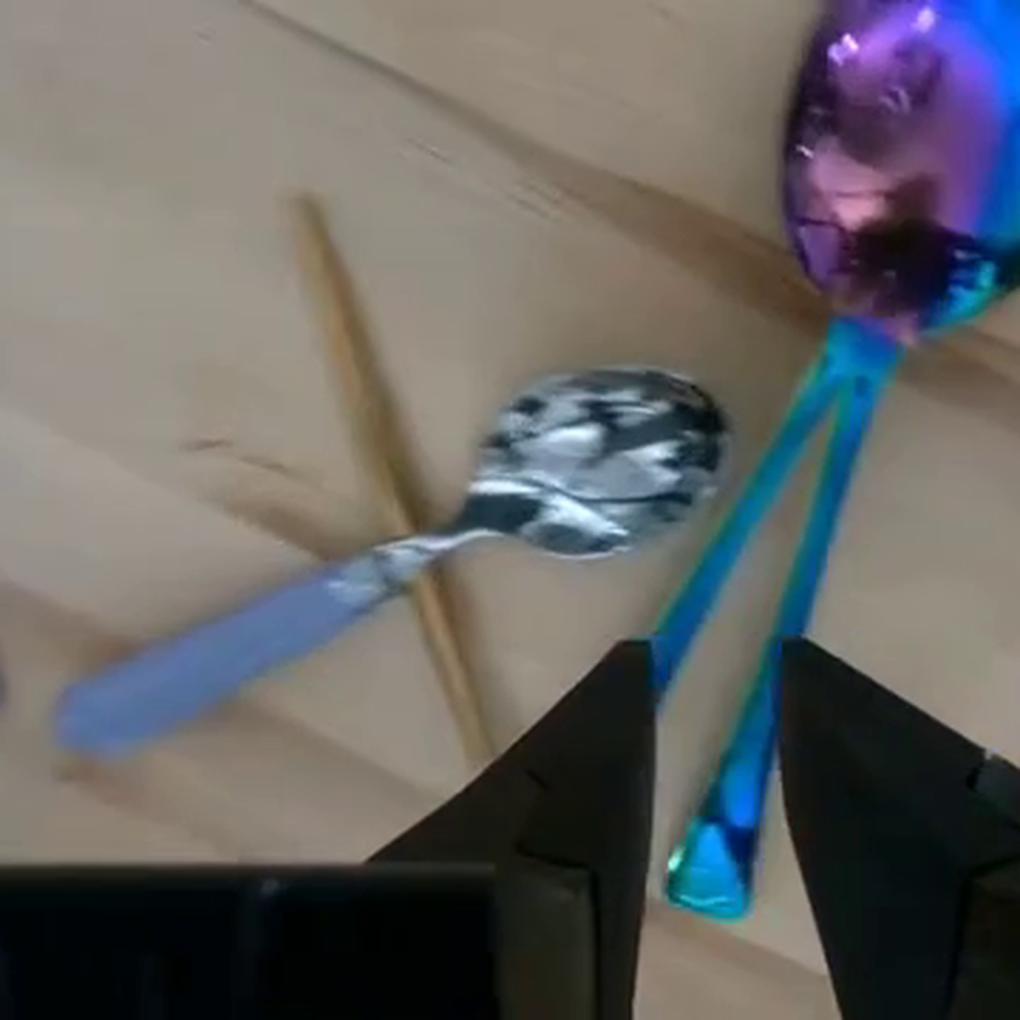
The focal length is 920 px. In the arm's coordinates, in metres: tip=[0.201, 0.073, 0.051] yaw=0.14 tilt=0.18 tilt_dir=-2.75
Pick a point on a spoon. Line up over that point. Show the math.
Spoon: at (599, 466)
Where the gripper would land: (754, 474)
Gap right in the picture ≈ -0.028 m
Gap up in the picture ≈ 0.003 m
Picture right, in the arm's axes = (cos(yaw), sin(yaw)) = (cos(0.14), sin(0.14)) = (0.990, 0.140)
Picture up, in the arm's axes = (-sin(yaw), cos(yaw)) = (-0.140, 0.990)
Move = gap right · picture right + gap up · picture up = -0.028 · (0.990, 0.140) + 0.003 · (-0.140, 0.990) = (-0.028, -0.001) m
New position = tip + move = (0.201, 0.073) + (-0.028, -0.001) = (0.173, 0.072) m
Distance to move = √((-0.028)² + (-0.001)²) = 0.028 m
Lined up before moving (within 0.02 m)? 0.028 ≥ 0.02, so no
